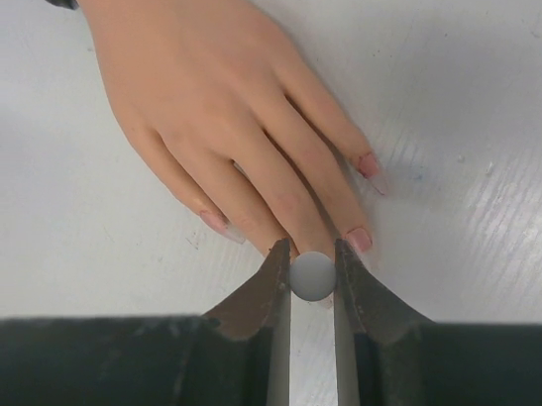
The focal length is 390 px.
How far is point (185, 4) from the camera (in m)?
0.151
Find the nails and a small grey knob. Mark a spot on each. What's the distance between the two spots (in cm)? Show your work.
Nails: at (360, 238), depth ≈ 16.8 cm
Small grey knob: at (313, 275), depth ≈ 11.7 cm
Difference across the image ≈ 2.1 cm
Depth difference = 16.8 − 11.7 = 5.1 cm
Distance = √(difference across the image² + depth difference²) = √(2.1² + 5.1²) = 5.5 cm
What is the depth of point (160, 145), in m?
0.176
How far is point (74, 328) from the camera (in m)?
0.038
